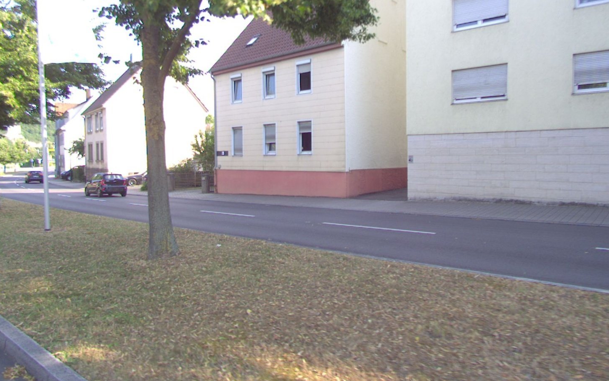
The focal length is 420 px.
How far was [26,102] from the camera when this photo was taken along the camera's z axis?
12715 mm

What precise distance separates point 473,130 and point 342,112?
5.70 meters

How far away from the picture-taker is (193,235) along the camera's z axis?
8861mm

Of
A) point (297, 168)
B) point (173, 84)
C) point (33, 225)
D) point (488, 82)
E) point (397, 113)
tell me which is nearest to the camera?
point (33, 225)

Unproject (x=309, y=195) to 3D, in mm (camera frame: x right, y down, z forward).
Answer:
(228, 249, 20187)

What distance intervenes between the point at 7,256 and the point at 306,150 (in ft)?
55.9

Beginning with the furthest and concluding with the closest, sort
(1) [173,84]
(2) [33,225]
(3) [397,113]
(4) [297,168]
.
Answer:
(1) [173,84] → (3) [397,113] → (4) [297,168] → (2) [33,225]

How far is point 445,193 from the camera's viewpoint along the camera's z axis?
1621cm

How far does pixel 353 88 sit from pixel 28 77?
1262 centimetres

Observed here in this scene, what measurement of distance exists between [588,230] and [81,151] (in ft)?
169

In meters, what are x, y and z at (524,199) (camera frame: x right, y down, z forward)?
(7.53, 0.30, 14.57)

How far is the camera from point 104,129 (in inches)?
1479

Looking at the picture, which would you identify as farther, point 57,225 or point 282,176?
point 282,176

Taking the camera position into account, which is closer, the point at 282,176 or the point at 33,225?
the point at 33,225

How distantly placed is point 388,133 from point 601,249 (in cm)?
1463

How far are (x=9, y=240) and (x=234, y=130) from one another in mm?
15756

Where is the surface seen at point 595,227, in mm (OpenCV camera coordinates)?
(7067, 865, 10401)

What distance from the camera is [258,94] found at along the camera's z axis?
72.5 feet

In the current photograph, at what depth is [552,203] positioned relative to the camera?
14.0 m

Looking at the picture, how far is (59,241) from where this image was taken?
27.1 feet

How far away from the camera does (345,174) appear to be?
18.8 meters

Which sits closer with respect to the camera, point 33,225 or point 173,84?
point 33,225

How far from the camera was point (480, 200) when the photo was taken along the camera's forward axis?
15459mm
